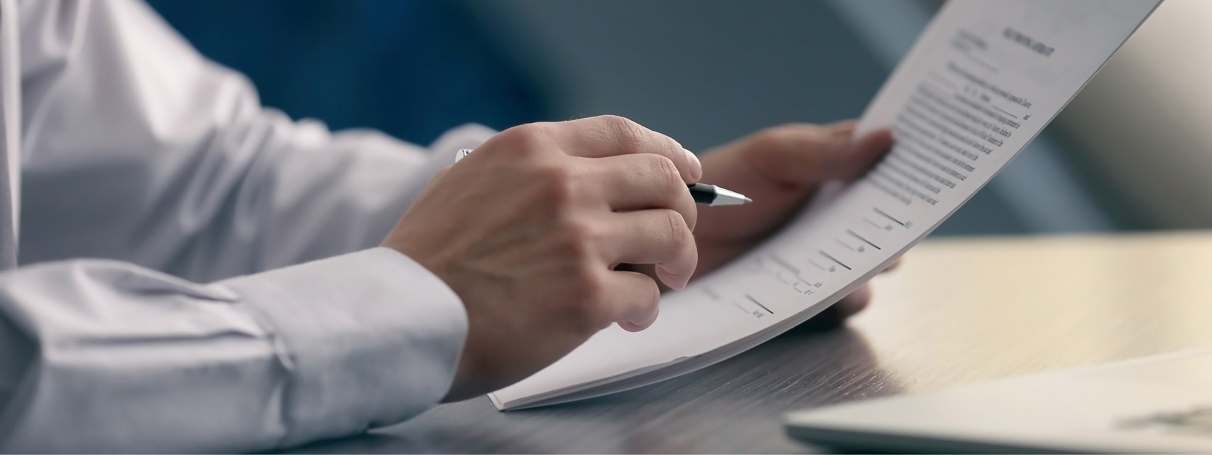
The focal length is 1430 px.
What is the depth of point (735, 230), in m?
0.832
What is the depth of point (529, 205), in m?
0.604
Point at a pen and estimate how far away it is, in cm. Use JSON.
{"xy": [694, 190], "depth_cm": 66.7}
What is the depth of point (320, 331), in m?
0.546
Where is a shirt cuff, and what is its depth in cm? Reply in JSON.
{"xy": [359, 340], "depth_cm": 55.2}
